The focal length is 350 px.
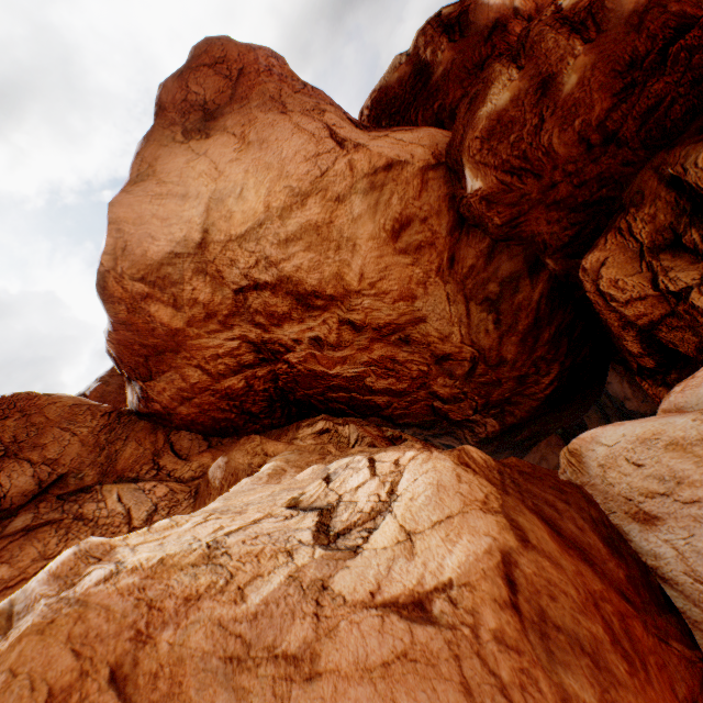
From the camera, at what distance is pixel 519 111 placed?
11.9 metres

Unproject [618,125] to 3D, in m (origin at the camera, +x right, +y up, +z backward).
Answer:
(8.25, 6.96, -10.84)

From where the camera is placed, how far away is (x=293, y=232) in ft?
43.5

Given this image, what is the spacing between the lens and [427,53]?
25.6 meters

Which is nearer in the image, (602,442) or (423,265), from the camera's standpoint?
(602,442)

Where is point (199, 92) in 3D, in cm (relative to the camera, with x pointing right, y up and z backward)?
(-726, 1234, -1677)

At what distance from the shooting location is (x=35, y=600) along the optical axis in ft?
14.5

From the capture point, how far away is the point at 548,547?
17.4ft

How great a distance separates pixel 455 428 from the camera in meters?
20.2

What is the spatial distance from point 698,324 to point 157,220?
1766 cm

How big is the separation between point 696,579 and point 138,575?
26.9 feet

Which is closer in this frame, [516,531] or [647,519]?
[516,531]

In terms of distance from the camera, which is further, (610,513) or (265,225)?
(265,225)

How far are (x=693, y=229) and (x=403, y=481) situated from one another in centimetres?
1001

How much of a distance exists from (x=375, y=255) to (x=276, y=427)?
12.4m

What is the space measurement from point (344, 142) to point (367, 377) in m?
10.5

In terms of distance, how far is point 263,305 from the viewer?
14945 mm

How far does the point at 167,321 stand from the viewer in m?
15.1

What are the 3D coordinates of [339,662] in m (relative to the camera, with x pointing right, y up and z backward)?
(-0.13, -3.47, -3.92)

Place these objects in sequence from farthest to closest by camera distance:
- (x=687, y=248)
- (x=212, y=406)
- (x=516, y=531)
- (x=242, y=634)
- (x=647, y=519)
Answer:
(x=212, y=406)
(x=687, y=248)
(x=647, y=519)
(x=516, y=531)
(x=242, y=634)

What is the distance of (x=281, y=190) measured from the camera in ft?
43.8

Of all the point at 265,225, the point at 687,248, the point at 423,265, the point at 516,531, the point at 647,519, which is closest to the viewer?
the point at 516,531

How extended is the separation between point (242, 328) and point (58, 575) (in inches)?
468
